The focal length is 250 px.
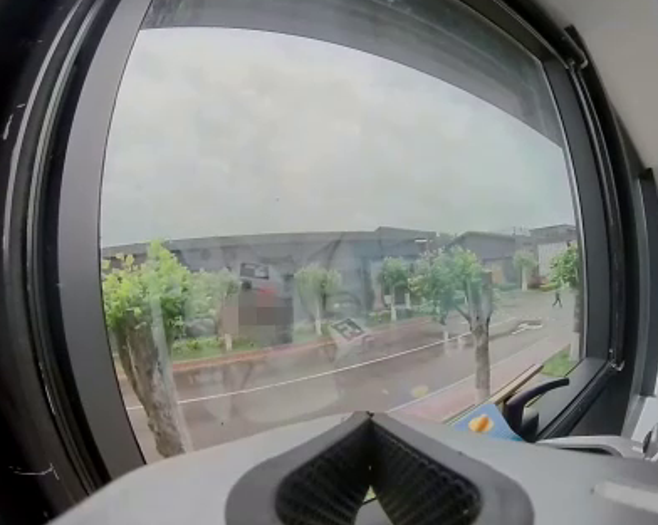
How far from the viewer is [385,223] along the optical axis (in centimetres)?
27.7

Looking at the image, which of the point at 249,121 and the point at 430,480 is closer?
the point at 430,480

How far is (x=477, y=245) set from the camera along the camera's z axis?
323 mm

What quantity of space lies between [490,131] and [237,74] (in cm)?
37.5

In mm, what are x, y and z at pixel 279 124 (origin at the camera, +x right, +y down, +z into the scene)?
(-51, -138, 243)

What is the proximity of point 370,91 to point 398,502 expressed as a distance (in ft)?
1.21

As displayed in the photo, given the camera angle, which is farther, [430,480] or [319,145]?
[319,145]

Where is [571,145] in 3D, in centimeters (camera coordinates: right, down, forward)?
(53.6, -29.0, 40.5)

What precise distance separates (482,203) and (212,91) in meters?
0.36

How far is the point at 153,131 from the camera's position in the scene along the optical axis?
20.2 centimetres

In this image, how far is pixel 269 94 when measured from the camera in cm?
24.1

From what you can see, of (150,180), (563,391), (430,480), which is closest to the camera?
(430,480)

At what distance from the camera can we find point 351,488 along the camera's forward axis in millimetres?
78

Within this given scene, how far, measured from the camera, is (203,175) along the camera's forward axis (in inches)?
8.50

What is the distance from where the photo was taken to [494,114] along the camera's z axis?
0.35m

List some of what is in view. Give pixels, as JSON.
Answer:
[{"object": "squeegee", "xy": [492, 420]}]

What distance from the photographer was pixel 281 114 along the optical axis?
24.4cm

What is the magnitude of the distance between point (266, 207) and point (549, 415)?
1.552 feet
